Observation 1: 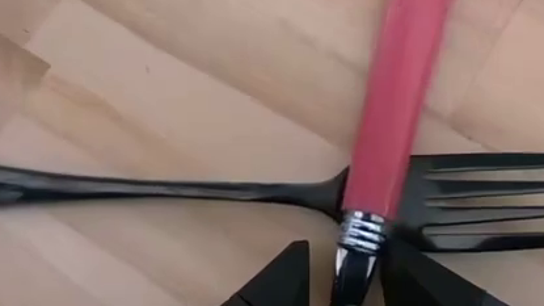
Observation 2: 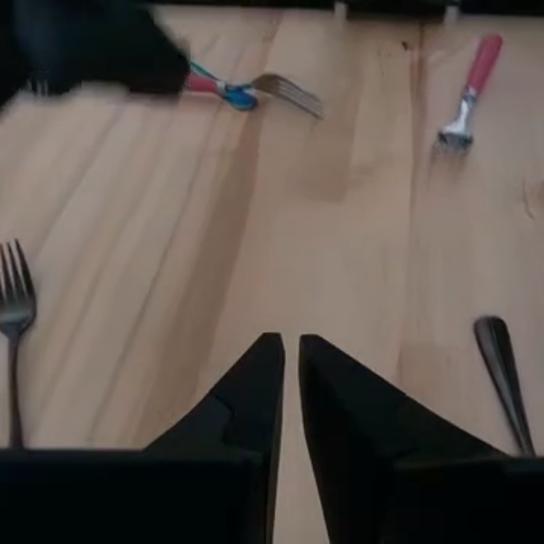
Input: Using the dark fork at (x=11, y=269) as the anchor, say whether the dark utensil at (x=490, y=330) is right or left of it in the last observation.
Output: right
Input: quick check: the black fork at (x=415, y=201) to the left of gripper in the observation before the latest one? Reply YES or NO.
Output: NO.
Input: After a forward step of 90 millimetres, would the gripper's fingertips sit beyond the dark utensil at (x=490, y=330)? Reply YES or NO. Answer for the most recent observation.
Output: NO.
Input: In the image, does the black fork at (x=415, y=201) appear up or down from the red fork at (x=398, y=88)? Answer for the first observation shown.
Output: down
